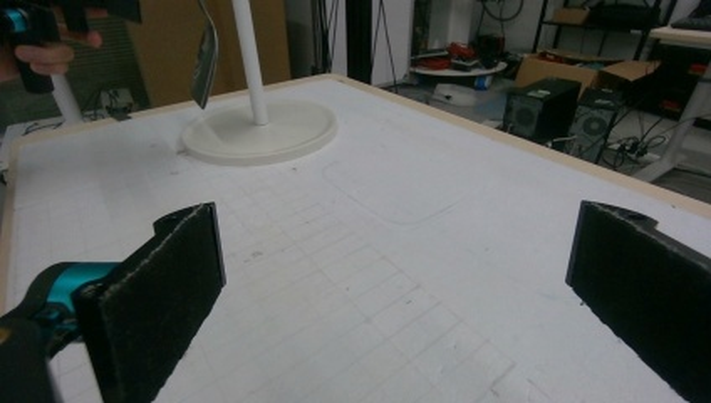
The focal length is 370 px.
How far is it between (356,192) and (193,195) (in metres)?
0.167

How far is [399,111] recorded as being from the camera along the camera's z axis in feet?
1.866

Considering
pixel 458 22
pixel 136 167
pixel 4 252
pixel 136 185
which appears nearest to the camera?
pixel 4 252

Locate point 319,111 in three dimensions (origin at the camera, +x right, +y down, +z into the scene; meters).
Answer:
(-0.053, -0.131, 0.537)

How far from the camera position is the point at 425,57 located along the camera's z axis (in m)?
2.900

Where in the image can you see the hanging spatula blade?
(205,54)

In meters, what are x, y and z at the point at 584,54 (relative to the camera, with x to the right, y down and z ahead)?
(1.807, -1.154, 2.856)

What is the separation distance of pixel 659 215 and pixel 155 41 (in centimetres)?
193.7

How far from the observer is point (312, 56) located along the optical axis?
7.501 ft

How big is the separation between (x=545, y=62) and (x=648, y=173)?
1116 mm

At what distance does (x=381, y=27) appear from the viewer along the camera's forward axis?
2.348 meters

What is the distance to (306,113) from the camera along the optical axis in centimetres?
53.4

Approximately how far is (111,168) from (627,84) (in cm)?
256.8

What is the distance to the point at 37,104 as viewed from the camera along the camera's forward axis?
218.8 centimetres

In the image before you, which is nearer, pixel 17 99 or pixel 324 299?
pixel 324 299

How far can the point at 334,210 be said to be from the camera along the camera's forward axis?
347mm

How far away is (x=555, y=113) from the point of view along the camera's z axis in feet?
5.267

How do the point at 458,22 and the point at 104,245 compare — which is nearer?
the point at 104,245
